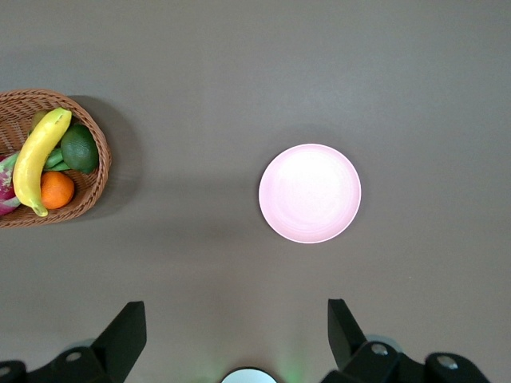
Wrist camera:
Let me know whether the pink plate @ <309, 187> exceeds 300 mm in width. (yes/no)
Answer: No.
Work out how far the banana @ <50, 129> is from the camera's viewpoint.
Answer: Close to 53.7 cm.
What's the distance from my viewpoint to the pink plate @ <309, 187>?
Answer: 61.7 cm.
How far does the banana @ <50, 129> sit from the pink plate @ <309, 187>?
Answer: ~48.3 cm
